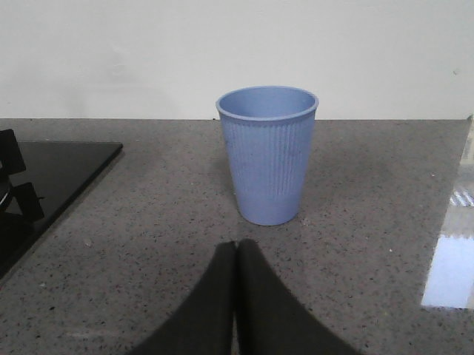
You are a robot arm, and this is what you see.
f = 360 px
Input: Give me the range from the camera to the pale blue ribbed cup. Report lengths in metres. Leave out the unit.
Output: 0.258
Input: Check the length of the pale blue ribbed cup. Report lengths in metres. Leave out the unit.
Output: 0.121
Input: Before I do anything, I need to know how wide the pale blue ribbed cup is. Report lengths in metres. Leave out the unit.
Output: 0.068
